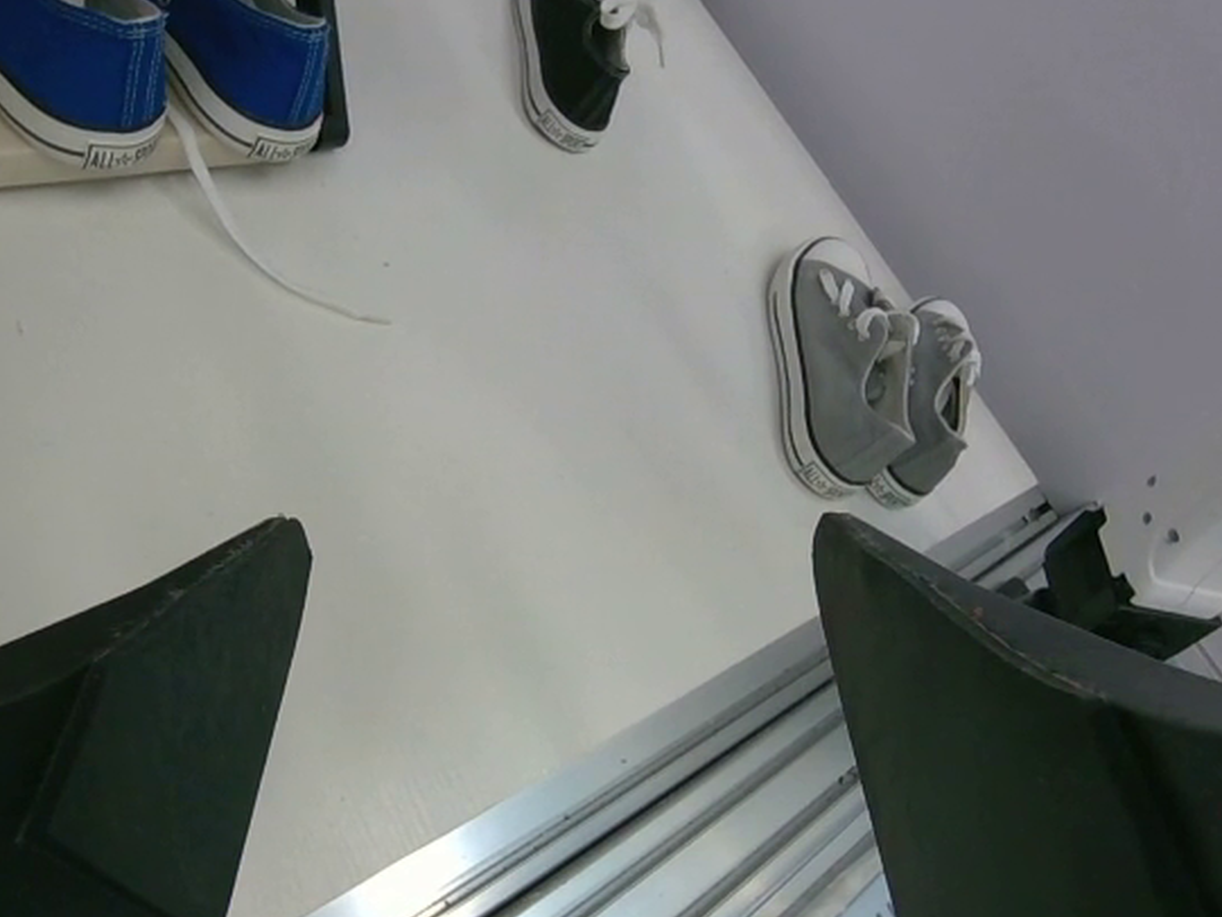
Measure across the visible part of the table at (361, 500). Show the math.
Physical size: about 36.3 cm
Edge pixels: (153, 179), (542, 778)
Size in pixels = sqrt((542 - 153)^2 + (778 - 179)^2) = 714 px
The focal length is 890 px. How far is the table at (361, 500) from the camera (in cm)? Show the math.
Distance from the camera = focal length * physical size / size in pixels = 890 * 36.3 / 714 = 45.2 cm
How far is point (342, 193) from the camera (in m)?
0.530
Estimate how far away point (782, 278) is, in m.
0.711
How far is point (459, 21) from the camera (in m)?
0.694
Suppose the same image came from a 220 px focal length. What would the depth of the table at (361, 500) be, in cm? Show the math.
Distance from the camera = focal length * physical size / size in pixels = 220 * 36.3 / 714 = 11.2 cm
